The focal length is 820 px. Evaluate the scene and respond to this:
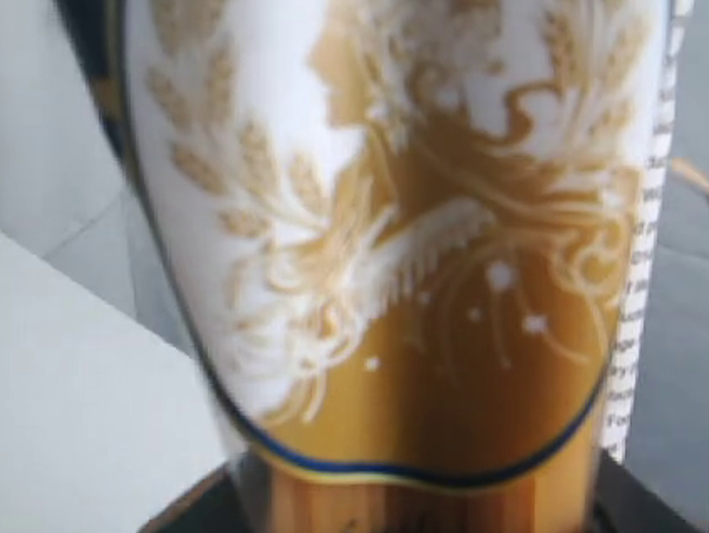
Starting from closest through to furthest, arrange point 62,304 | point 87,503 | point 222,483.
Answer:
point 222,483 < point 87,503 < point 62,304

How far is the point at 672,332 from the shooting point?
65.9cm

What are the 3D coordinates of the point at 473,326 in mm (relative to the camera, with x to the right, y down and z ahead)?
(11, 5, 73)

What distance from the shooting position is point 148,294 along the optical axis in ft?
3.683

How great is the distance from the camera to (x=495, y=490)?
0.078 meters

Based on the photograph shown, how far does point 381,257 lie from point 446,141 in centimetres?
1.2

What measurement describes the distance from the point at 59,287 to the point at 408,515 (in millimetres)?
679

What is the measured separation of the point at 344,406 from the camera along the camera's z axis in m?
0.076

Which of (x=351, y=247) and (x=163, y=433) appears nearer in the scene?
(x=351, y=247)

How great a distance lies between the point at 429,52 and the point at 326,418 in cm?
3.4

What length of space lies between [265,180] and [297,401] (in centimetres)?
2.1

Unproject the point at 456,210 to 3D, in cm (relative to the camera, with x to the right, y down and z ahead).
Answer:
(0.9, -0.5, 7.1)

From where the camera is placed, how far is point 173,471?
0.551 meters

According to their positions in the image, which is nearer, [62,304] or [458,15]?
[458,15]

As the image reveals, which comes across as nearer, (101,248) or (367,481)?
(367,481)

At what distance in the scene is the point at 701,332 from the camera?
645 mm

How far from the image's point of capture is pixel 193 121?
0.231 feet

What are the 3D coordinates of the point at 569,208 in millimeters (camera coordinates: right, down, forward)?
(19, -5, 71)

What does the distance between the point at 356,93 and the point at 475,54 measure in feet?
0.034

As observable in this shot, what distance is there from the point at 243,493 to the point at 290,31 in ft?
0.161

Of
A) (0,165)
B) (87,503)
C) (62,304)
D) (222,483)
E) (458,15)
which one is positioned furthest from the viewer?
(0,165)

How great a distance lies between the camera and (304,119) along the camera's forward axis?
70mm

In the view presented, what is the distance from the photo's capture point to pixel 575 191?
71mm
